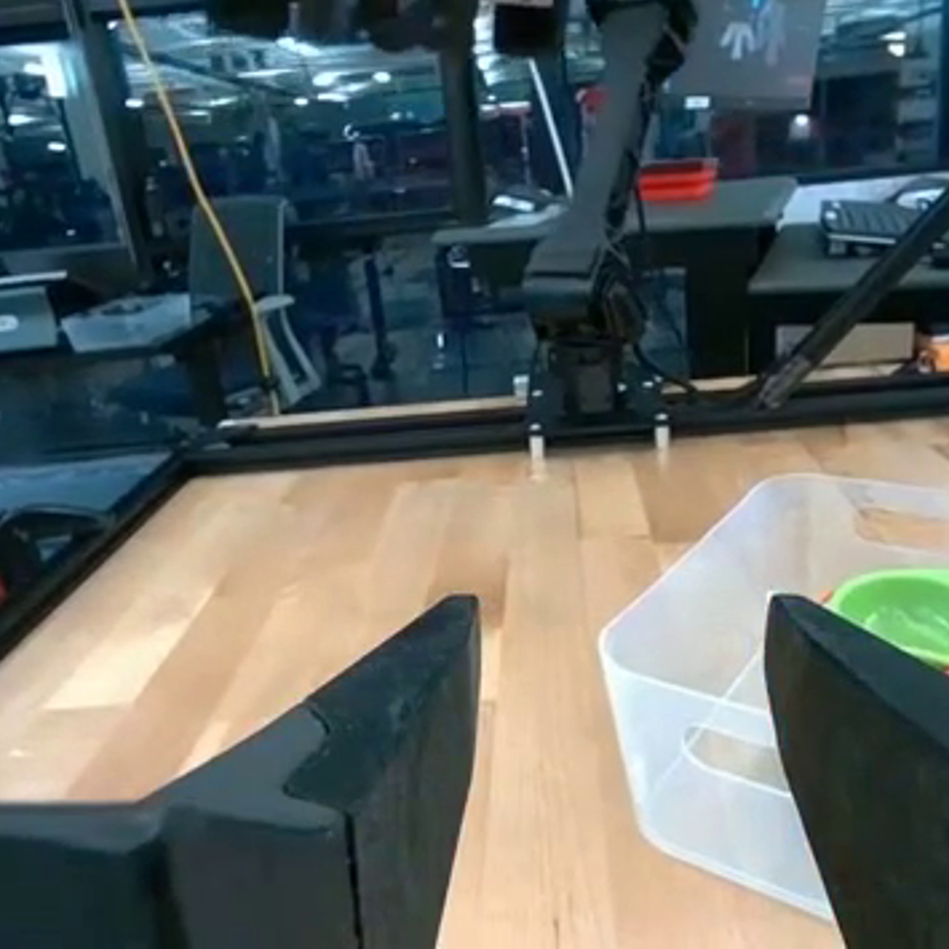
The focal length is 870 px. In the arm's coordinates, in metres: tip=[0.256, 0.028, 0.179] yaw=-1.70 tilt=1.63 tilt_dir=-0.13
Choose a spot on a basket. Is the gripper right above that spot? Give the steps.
Basket: pixel (733, 616)
Where the gripper would land: below the picture
Offset right in the picture: about 0.070 m
Offset up in the picture: about 0.281 m
Picture right, in the arm's axes = (cos(yaw), sin(yaw)) = (cos(-1.70), sin(-1.70)) = (-0.129, -0.992)
Picture up, in the arm's axes = (-sin(yaw), cos(yaw)) = (0.992, -0.129)
Move = offset right * picture right + offset up * picture up = 0.070 * (-0.129, -0.992) + 0.281 * (0.992, -0.129) = (0.270, -0.106) m
Target = tip + move = (0.256, 0.028) + (0.270, -0.106) = (0.526, -0.078) m
Distance to move = sqrt(0.270^2 + (-0.106)^2) = 0.290 m
Lined up (within 0.02 m)? 0.290 >= 0.02, so no
